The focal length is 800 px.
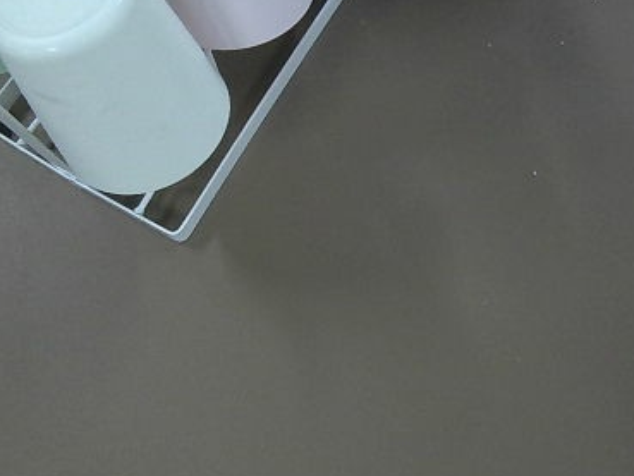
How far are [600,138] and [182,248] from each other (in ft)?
0.736

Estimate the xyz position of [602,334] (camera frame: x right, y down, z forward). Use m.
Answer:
(0.139, 0.047, 0.383)

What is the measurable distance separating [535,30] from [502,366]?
18.4 centimetres

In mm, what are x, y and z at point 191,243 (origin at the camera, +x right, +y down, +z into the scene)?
(-65, 3, 417)

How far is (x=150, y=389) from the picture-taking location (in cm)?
39.9

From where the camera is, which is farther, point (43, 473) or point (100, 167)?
point (43, 473)

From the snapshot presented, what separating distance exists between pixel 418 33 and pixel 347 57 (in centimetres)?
4.1

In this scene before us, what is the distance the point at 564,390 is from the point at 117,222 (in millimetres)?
241

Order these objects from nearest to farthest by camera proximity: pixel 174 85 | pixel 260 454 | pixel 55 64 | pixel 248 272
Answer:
pixel 55 64 < pixel 174 85 < pixel 260 454 < pixel 248 272

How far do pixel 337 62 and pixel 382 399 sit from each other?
0.599 ft

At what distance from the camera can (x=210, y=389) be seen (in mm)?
396

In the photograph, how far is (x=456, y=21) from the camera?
436 mm

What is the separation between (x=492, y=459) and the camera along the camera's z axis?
373 millimetres

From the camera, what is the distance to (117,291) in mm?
414

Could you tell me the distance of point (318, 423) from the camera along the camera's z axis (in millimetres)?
386

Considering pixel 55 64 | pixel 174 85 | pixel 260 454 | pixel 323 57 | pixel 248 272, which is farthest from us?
pixel 323 57

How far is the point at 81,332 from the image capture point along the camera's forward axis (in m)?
0.410

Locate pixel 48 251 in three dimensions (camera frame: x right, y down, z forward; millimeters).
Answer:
(-139, 7, 423)

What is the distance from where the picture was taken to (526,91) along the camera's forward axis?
42.1 cm

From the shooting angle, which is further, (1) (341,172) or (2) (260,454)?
(1) (341,172)

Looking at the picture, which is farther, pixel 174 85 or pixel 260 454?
pixel 260 454

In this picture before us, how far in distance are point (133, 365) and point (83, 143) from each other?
0.136 meters

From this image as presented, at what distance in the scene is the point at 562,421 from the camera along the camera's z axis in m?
0.374
